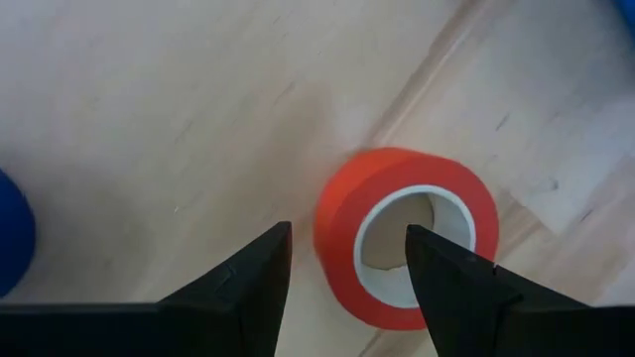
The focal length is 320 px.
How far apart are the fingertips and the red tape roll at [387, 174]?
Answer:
approx. 2.7 cm
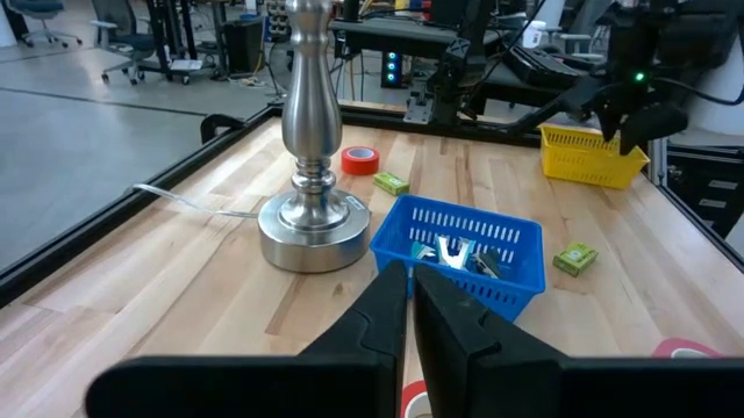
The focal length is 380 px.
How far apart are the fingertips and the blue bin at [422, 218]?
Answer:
approx. 32.4 cm
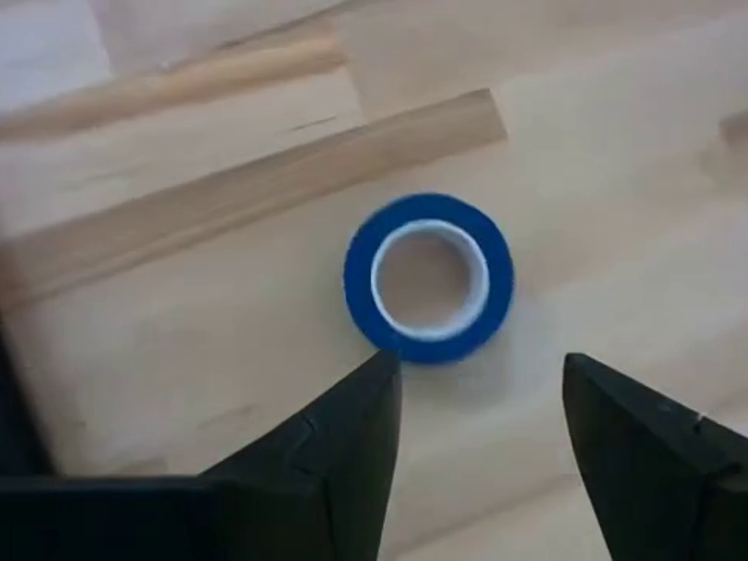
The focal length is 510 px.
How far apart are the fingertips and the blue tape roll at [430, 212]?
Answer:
approx. 10.6 cm
